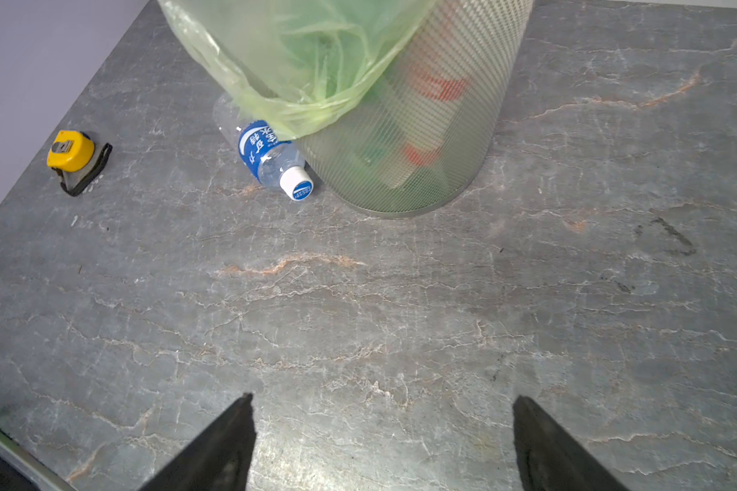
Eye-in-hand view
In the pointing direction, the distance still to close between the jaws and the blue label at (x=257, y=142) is 28 cm.
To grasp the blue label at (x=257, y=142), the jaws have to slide left.
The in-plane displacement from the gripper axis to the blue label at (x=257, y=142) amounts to 14 cm to the left and 4 cm up.
